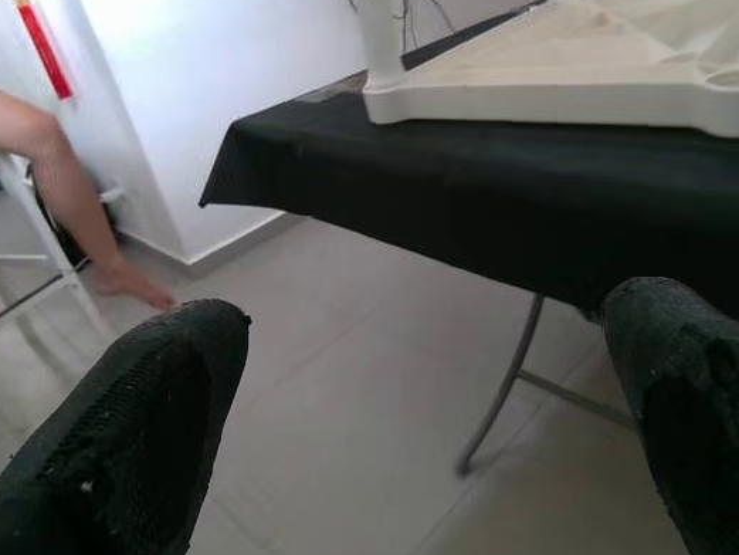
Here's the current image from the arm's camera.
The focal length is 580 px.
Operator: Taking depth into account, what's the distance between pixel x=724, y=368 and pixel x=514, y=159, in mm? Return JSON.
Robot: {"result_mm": 407}
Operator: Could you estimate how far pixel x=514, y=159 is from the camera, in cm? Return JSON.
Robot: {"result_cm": 45.3}
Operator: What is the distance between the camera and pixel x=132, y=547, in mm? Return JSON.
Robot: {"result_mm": 68}
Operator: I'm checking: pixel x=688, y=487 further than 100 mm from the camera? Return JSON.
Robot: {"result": false}
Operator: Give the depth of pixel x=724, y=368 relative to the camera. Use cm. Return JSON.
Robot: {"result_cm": 6.7}
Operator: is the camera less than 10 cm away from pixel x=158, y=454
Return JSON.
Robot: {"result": true}
